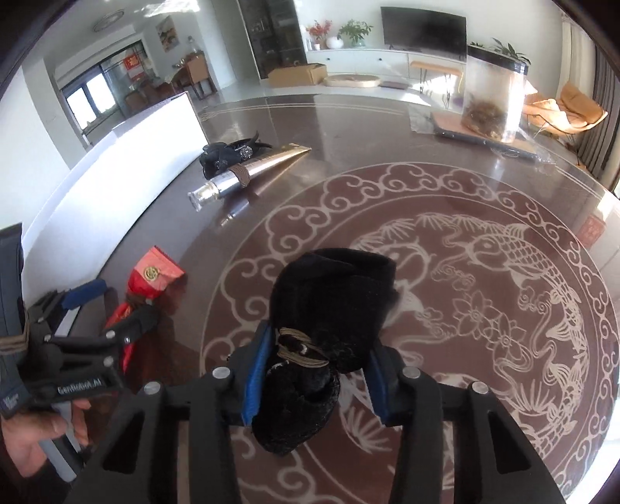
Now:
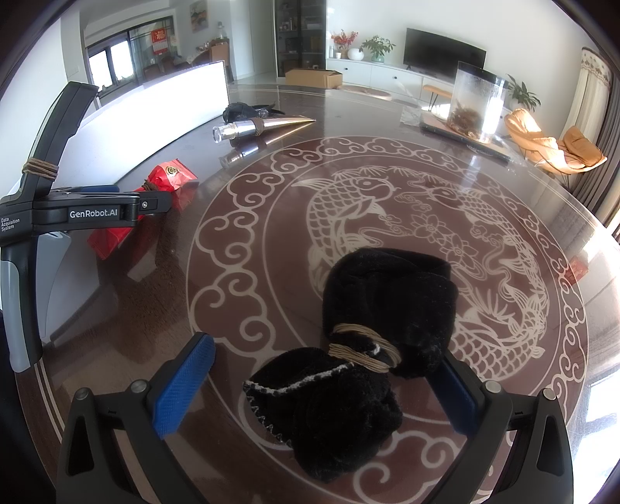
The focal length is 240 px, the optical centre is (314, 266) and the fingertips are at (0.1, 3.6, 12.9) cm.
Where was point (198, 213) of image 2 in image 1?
[197, 331]
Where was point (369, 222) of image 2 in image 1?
[405, 328]
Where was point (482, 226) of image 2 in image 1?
[529, 287]
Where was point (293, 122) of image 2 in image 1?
[284, 159]
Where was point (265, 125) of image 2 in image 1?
[250, 173]
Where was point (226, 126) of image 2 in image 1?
[203, 187]
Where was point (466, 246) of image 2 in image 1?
[514, 328]
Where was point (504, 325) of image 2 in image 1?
[543, 415]
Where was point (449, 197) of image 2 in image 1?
[492, 251]
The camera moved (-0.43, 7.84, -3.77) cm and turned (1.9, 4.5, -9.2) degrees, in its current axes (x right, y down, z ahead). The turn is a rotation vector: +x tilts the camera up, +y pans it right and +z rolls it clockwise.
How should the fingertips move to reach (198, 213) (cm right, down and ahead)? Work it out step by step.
In image 1: (197, 331)
Lens distortion: too large to triangulate
Estimated depth ≈ 17.7 cm
Right of the camera ≈ -9.6 cm
Down from the camera ≈ -4.4 cm
Offset = (right, down, depth) - fingertips = (-9.6, -4.4, 17.7) - (0.1, 3.6, 12.9) = (-9.7, -8.0, 4.8) cm
Between the fingers? no
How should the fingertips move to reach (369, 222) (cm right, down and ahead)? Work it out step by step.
In image 1: (405, 328)
Lens distortion: small
Corrected for the turn = (405, 328) rotated by (-1.9, -4.5, 9.2) degrees = (373, 347)
Disparity in y = 347 - 222 = 125 px
Pixels from centre = 347 - 266 = 81 px
Depth = (focal length * move down - pixels from centre * move ahead) / disparity = (240 * 7.84 - 81 * (-3.77)) / 125 = (1881.6 - (-305.37)) / 125 = 2186.97 / 125 = 17.5 cm
Right of the camera ≈ 4.1 cm
Down from the camera ≈ -3.3 cm
Offset = (right, down, depth) - fingertips = (4.1, -3.3, 17.5) - (0.1, 3.6, 12.9) = (4.0, -6.9, 4.6) cm
Between the fingers? no
